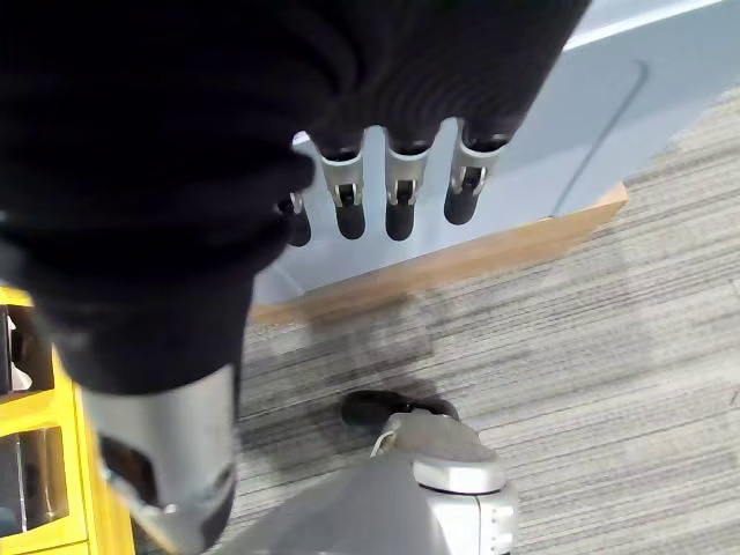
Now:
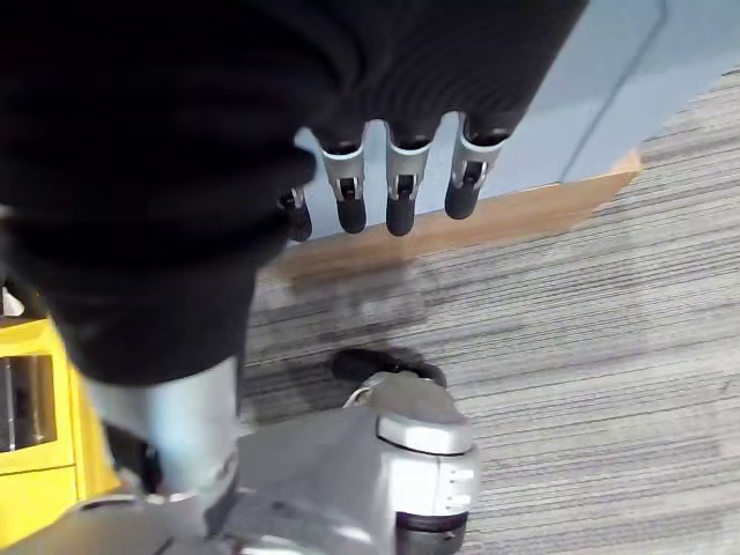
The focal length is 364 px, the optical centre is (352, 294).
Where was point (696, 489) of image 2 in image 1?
[718, 504]
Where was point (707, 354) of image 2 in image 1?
[712, 366]
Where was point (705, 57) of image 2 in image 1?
[686, 110]
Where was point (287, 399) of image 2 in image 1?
[300, 446]
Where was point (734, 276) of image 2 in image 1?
[727, 288]
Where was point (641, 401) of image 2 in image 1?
[654, 420]
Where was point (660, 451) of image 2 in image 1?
[679, 468]
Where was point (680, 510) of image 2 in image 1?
[705, 527]
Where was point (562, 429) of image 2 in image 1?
[580, 455]
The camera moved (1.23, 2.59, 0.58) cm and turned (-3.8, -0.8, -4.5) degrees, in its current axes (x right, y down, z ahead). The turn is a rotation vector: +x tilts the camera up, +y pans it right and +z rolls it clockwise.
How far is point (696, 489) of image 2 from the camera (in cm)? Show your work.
Match in image 1: (718, 504)
Lens distortion: too large to triangulate
Depth by eye ≈ 50.9 cm
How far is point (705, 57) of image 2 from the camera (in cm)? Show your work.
Match in image 1: (686, 110)
Lens distortion: too large to triangulate
Depth by eye ≈ 20.1 cm
